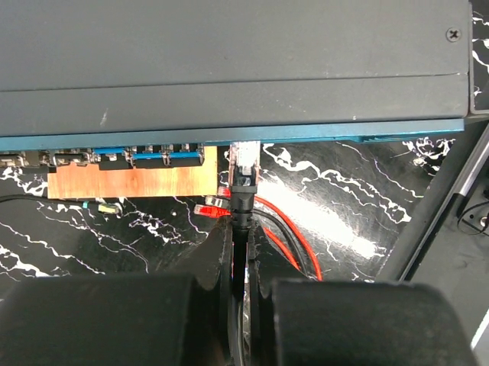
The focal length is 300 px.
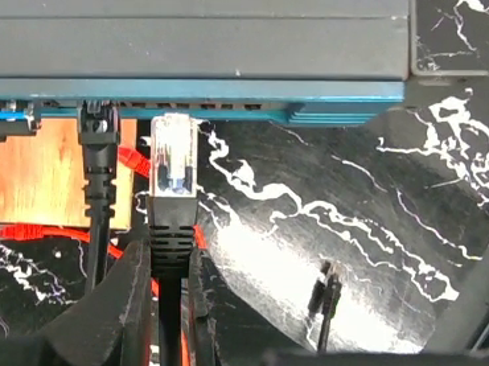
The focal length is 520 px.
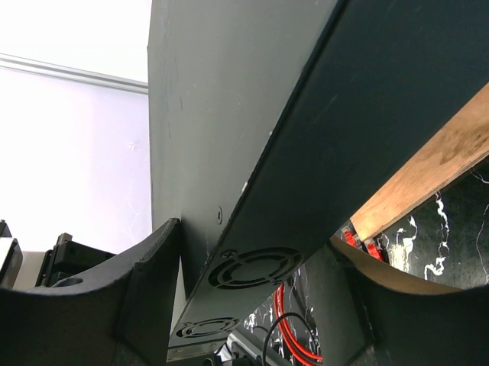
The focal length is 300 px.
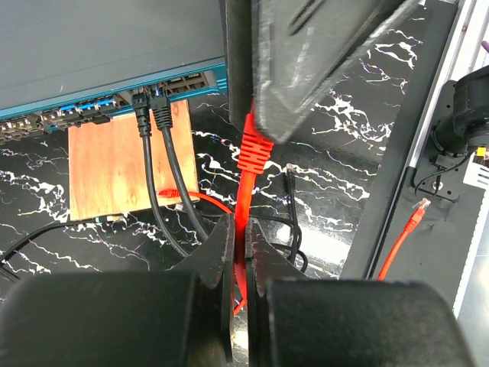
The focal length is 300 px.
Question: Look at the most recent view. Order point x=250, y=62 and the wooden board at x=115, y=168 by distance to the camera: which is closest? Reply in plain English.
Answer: Checking point x=250, y=62 against the wooden board at x=115, y=168, the one with less depth is point x=250, y=62.

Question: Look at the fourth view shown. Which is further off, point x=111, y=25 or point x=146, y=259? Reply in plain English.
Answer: From the camera's viewpoint, the farther of point x=111, y=25 and point x=146, y=259 is point x=146, y=259.

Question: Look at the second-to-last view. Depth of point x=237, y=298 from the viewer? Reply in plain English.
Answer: The distance from the camera to point x=237, y=298 is 5 inches.

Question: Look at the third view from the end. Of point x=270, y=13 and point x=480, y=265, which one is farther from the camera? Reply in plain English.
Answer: Looking at point x=480, y=265 and point x=270, y=13, the one further back is point x=480, y=265.

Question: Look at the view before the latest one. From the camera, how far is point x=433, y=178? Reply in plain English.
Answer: The depth of point x=433, y=178 is 13 inches.

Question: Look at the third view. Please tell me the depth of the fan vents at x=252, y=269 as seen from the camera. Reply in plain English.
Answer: Relative to the camera, the fan vents at x=252, y=269 sits at a depth of 4 inches.

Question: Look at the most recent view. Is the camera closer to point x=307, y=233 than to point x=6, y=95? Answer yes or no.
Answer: No.

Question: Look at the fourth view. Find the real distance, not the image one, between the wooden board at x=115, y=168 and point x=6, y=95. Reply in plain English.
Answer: The segment joining the wooden board at x=115, y=168 and point x=6, y=95 has a length of 12 inches.

